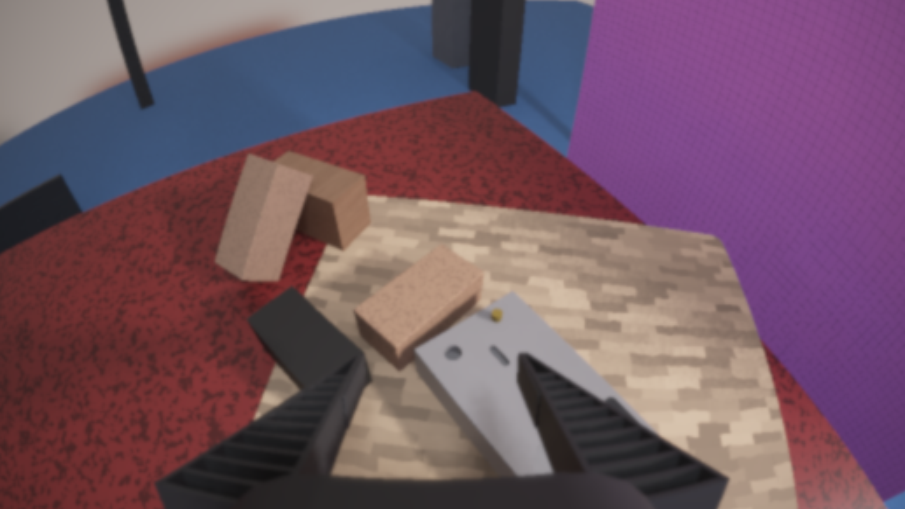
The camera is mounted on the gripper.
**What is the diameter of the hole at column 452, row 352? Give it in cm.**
1.2 centimeters

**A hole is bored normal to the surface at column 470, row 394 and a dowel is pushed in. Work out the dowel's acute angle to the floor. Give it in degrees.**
90 deg

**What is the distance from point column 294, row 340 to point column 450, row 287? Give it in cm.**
12.1 centimeters

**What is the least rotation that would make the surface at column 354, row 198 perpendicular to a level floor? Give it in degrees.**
1 deg

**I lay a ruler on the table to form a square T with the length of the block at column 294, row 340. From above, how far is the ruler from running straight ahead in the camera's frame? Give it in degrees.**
40 deg

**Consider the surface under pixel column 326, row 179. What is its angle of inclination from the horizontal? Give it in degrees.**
0 deg

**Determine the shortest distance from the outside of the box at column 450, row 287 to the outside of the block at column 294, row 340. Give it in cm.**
1.9 centimeters

